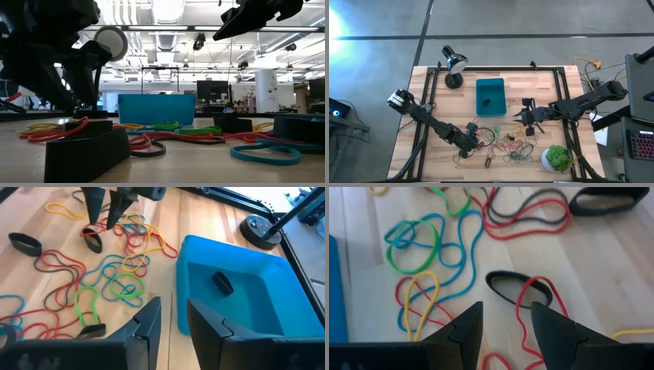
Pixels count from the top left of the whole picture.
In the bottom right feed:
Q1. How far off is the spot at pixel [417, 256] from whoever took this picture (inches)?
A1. 6.8

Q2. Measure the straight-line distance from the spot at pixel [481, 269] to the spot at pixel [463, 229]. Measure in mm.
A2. 49

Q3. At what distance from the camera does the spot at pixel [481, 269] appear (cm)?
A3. 15.6

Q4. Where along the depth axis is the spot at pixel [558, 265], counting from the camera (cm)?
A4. 14.3

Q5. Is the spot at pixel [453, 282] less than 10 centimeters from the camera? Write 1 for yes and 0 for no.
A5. 0

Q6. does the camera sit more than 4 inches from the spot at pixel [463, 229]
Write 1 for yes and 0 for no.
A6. 1

